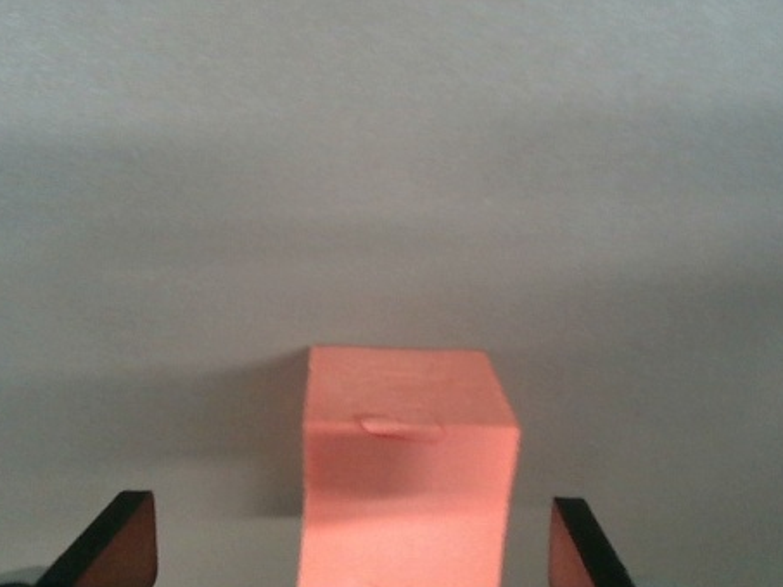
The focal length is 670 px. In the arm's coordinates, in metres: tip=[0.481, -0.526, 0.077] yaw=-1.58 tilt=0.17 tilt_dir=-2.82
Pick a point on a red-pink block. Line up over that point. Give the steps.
Red-pink block: at (412, 434)
Going straight down, the gripper lands at: (354, 483)
Error right in the picture ~ 0.017 m
Error up in the picture ~ 0.014 m
Picture right, in the arm's axes = (cos(yaw), sin(yaw)) = (cos(-1.58), sin(-1.58)) = (-0.009, -1.000)
Picture up, in the arm's axes = (-sin(yaw), cos(yaw)) = (1.000, -0.009)
Move = error right * picture right + error up * picture up = 0.017 * (-0.009, -1.000) + 0.014 * (1.000, -0.009) = (0.014, -0.017) m
Target = tip + move = (0.481, -0.526) + (0.014, -0.017) = (0.495, -0.543) m
Distance to move = sqrt(0.014**2 + (-0.017)**2) = 0.022 m
Already lined up (within 0.02 m)? 0.022 >= 0.02, so no
